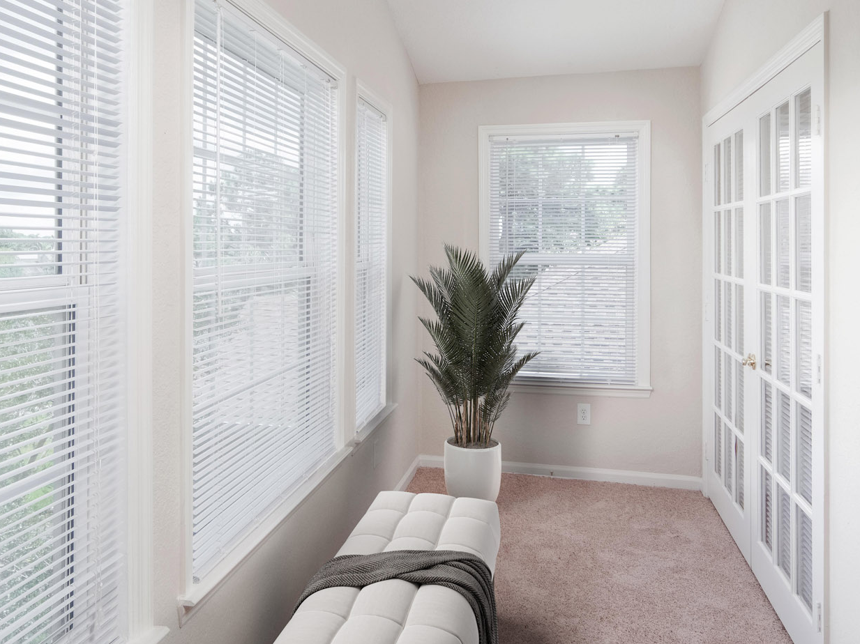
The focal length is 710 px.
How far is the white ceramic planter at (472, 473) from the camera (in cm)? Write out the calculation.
Endpoints: (492, 440), (492, 501)
True size ≈ 29.5 cm
Size in pixels = 501 − 440 = 61 px
Depth = focal length × true size / size in pixels = 710 × 29.5 / 61 = 343.4 cm
